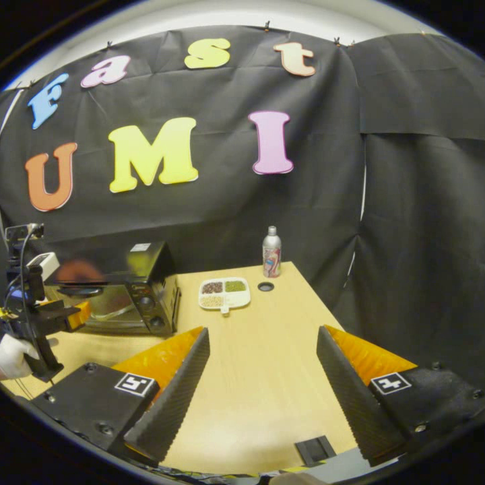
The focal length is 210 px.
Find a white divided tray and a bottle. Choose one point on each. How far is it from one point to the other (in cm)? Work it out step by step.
White divided tray: at (220, 300), depth ≈ 60.8 cm
Bottle: at (271, 244), depth ≈ 71.7 cm
Gap in the image plane ≈ 24.4 cm
Depth gap = 71.7 − 60.8 = 10.9 cm
Distance = √(gap in the image plane² + depth gap²) = √(24.4² + 10.9²) = 26.7 cm
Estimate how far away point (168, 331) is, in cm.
46.3
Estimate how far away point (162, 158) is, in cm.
69.4
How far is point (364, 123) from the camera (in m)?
0.759
